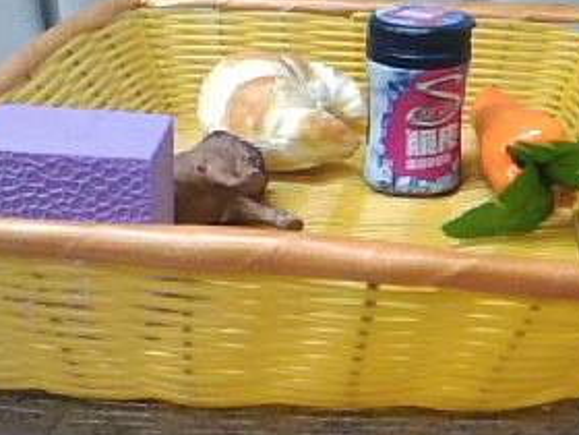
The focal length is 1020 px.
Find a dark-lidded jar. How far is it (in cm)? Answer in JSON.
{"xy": [418, 42], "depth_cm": 44.2}
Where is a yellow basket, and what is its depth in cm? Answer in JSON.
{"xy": [364, 307], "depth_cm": 25.0}
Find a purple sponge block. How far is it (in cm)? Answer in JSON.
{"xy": [42, 162], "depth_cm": 30.5}
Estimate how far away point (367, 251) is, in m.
0.24
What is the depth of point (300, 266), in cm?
24.0
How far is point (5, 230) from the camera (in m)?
0.24
